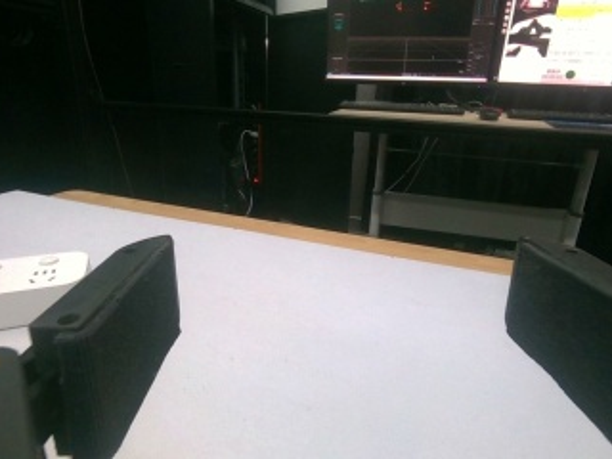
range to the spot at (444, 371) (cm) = 28.6
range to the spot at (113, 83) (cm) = 152.3
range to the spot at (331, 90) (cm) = 207.9
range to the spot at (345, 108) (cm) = 158.0
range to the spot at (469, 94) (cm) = 178.6
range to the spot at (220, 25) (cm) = 170.6
